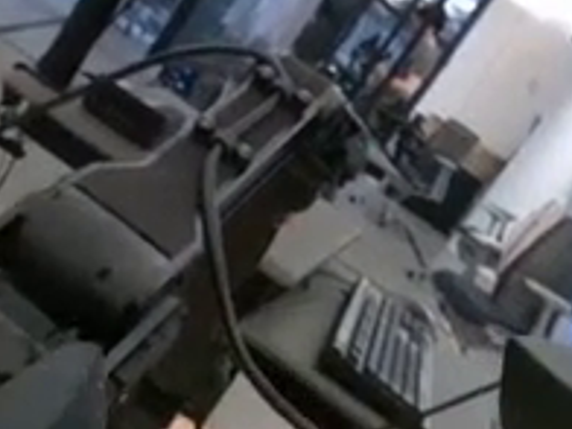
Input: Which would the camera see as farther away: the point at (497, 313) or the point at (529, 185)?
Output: the point at (529, 185)
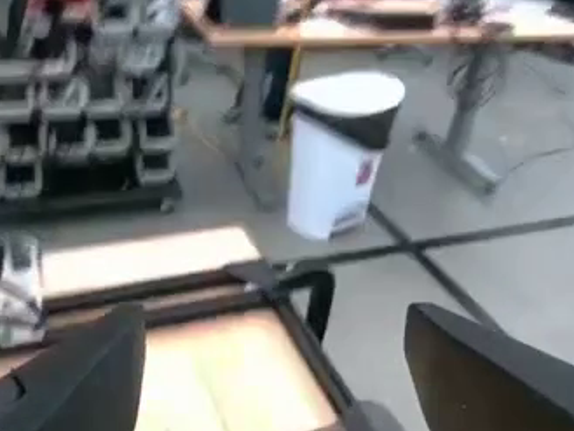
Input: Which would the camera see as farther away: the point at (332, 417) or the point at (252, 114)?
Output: the point at (252, 114)
